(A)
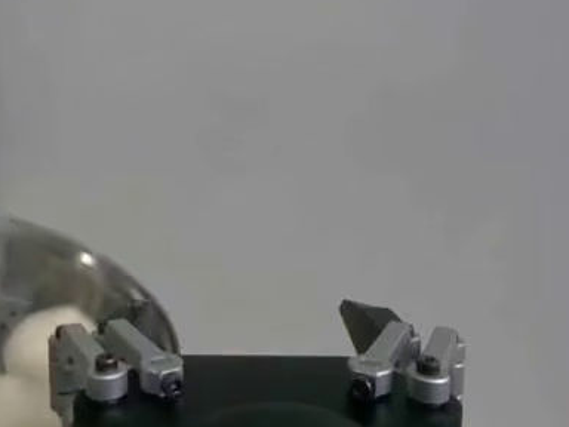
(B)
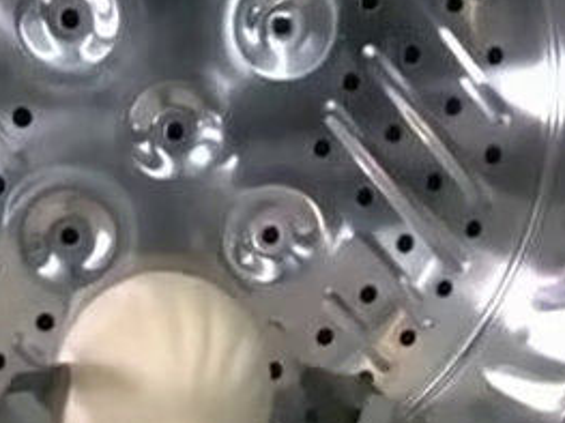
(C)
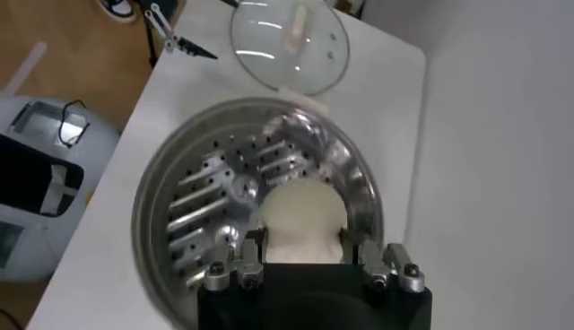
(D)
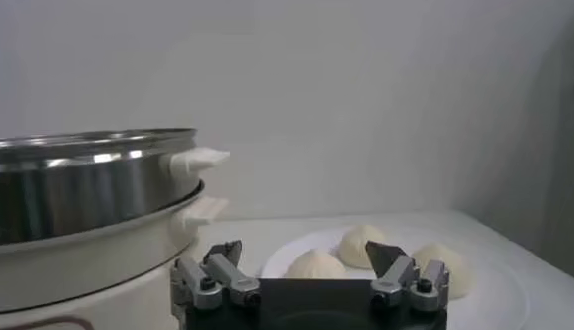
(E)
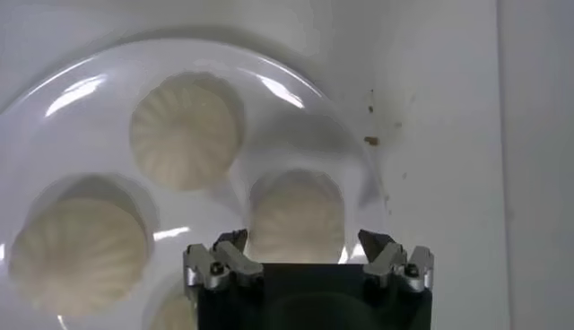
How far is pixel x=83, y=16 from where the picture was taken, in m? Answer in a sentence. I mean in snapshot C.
It's about 1.335 m away.
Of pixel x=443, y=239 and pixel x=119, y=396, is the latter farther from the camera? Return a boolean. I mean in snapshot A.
False
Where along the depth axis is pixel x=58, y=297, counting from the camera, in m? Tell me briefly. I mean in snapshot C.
0.446 m.
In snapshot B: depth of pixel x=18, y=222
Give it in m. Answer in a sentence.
It's about 0.235 m away.
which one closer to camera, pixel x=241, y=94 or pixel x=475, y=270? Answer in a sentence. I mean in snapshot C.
Pretty sure it's pixel x=475, y=270.
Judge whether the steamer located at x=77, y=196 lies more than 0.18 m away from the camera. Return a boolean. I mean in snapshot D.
True
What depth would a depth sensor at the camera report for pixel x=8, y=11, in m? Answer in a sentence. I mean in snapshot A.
I'd estimate 0.835 m.
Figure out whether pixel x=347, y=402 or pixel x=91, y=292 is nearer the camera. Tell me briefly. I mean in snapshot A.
Going with pixel x=347, y=402.
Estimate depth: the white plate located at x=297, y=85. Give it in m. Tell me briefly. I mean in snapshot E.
0.246 m, roughly.
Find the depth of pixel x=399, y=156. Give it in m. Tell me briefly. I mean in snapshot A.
0.498 m from the camera.
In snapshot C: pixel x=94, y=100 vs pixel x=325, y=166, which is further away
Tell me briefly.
Pixel x=94, y=100, by depth.
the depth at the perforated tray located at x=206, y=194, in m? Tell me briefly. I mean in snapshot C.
0.399 m.
